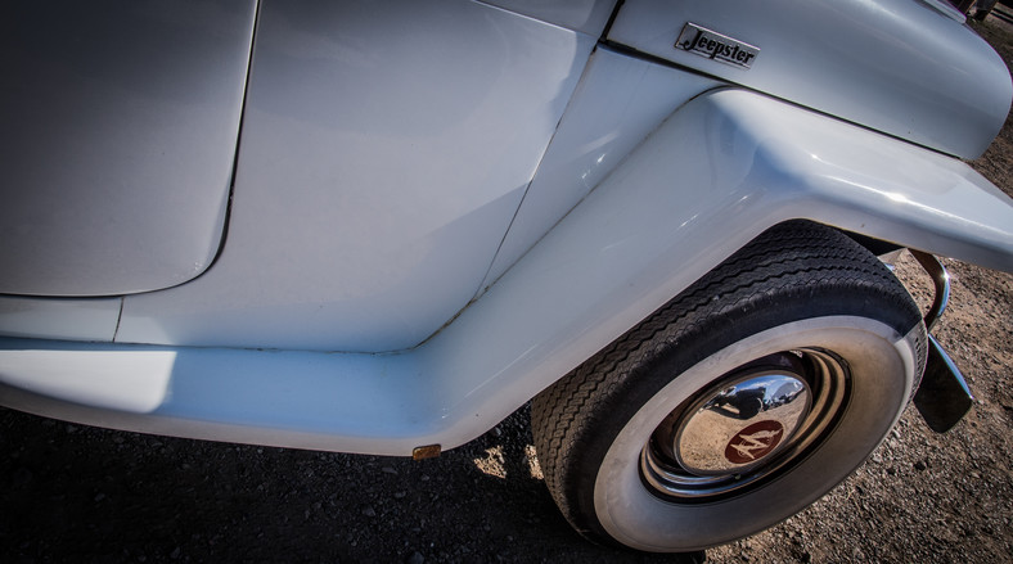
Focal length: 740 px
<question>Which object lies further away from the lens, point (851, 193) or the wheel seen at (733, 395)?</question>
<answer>wheel seen at (733, 395)</answer>
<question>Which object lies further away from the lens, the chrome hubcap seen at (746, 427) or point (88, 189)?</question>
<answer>chrome hubcap seen at (746, 427)</answer>
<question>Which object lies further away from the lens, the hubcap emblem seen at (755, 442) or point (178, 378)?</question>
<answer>hubcap emblem seen at (755, 442)</answer>
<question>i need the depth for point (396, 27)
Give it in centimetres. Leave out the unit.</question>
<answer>84.6</answer>
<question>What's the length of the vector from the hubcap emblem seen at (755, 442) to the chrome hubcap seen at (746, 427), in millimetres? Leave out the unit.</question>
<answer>54</answer>
